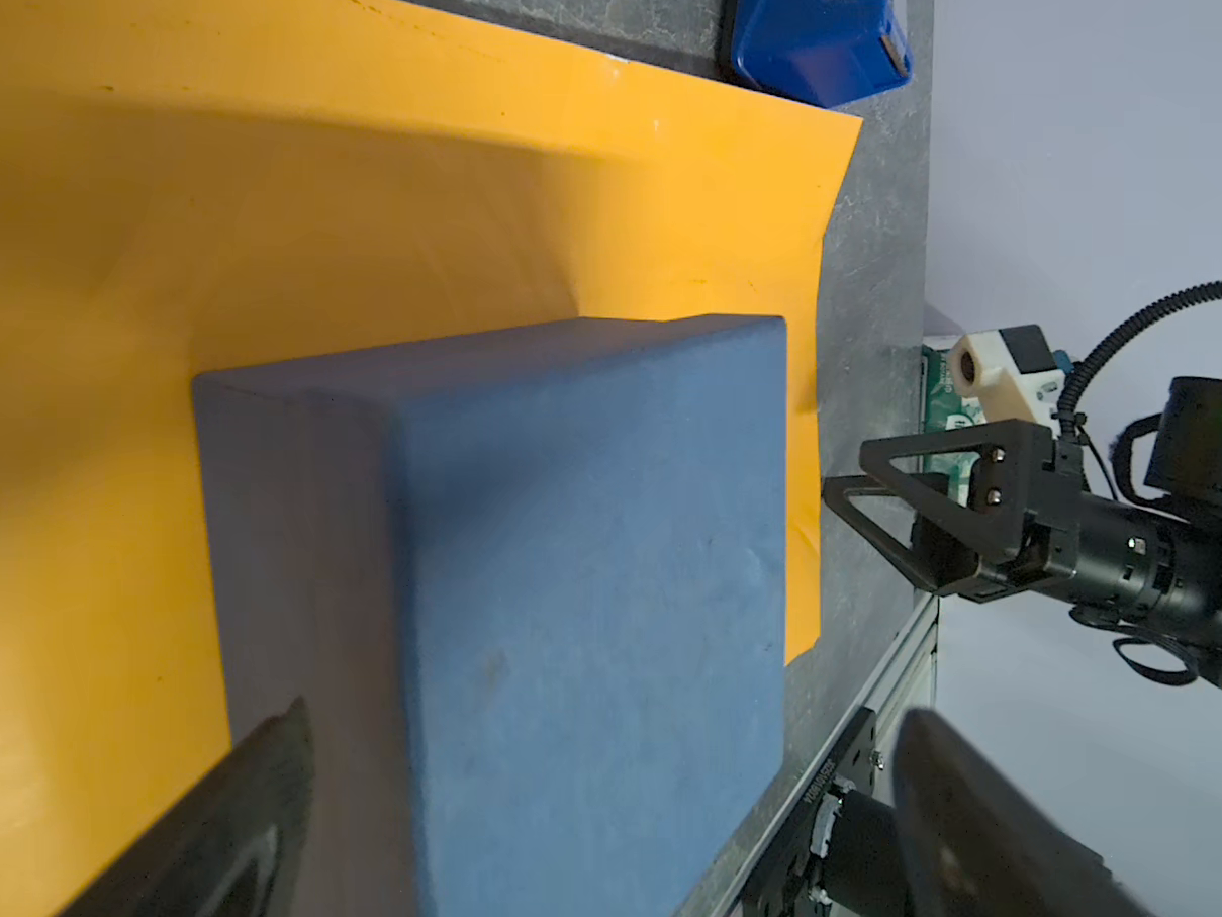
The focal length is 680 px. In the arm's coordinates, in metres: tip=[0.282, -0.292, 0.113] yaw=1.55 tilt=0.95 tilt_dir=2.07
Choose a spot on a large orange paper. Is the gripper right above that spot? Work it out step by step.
Large orange paper: at (18, 160)
Going straight down, the gripper lands at: (470, 707)
Gap right in the picture: about -0.039 m
Gap up in the picture: about 0.084 m
Picture right, in the arm's axes = (cos(yaw), sin(yaw)) = (cos(1.55), sin(1.55)) = (0.021, 1.000)
Picture up, in the arm's axes = (-sin(yaw), cos(yaw)) = (-1.000, 0.021)
Move = gap right * picture right + gap up * picture up = -0.039 * (0.021, 1.000) + 0.084 * (-1.000, 0.021) = (-0.085, -0.037) m
New position = tip + move = (0.282, -0.292) + (-0.085, -0.037) = (0.197, -0.329) m
Distance to move = sqrt((-0.085)^2 + (-0.037)^2) = 0.093 m
Lined up (within 0.02 m)? 0.093 >= 0.02, so no
